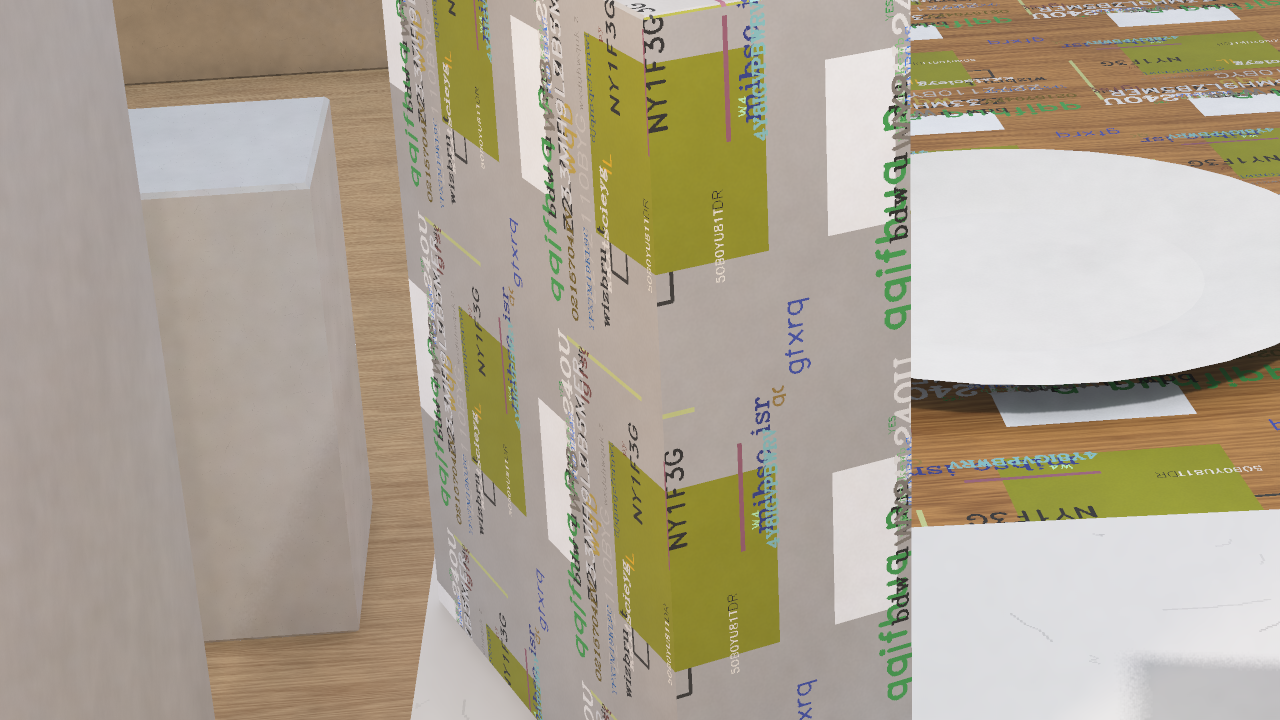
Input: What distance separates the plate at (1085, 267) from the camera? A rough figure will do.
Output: Approximately 95cm.
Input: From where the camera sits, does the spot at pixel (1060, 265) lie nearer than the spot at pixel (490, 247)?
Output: No.
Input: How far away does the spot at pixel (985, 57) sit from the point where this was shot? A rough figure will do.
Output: Approximately 125cm.
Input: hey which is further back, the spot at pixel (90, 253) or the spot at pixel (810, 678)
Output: The spot at pixel (90, 253).
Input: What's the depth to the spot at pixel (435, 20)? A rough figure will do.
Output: Approximately 61cm.
